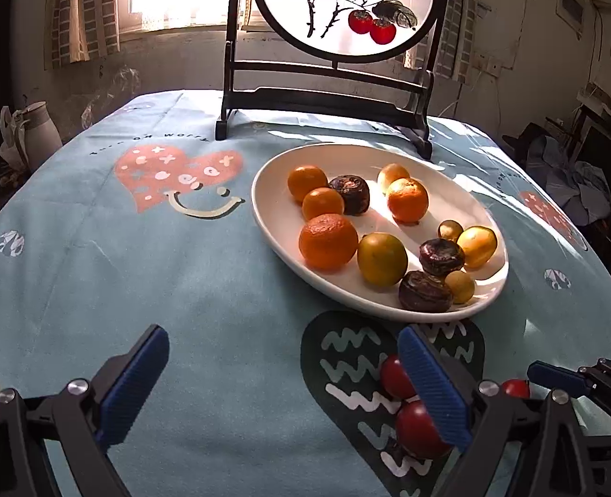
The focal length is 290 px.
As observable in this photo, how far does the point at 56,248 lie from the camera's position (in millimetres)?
191

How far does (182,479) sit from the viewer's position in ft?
0.357

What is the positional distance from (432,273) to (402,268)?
0.141 feet

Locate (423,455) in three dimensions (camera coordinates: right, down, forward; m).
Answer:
(0.068, 0.114, 0.122)

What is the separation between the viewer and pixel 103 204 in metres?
0.240

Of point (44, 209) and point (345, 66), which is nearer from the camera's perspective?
point (44, 209)

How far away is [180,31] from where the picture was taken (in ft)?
2.518

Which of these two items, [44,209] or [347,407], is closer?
[347,407]

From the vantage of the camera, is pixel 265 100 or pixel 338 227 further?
pixel 265 100

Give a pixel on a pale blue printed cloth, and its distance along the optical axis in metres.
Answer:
(196, 285), 0.203 metres

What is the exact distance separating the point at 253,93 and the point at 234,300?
374 mm

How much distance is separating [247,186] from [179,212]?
84 mm

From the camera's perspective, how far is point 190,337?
0.173 metres

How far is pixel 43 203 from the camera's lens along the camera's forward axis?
0.723 feet

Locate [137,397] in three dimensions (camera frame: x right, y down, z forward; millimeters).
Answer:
(-54, 49, 75)

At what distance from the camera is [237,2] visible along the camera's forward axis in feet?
1.039

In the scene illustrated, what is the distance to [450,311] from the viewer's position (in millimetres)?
196

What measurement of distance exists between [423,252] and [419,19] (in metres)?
0.387
